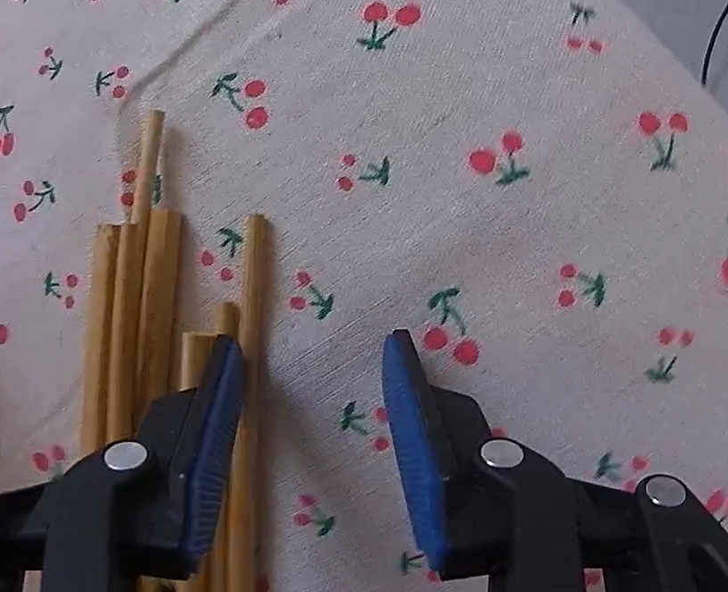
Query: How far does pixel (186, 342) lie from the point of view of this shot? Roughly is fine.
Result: 0.13 m
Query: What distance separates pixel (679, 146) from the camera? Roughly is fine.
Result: 0.12 m
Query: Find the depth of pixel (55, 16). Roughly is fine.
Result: 0.14 m
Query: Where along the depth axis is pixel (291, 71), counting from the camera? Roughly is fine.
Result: 0.13 m
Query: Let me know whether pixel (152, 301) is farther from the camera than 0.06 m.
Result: yes
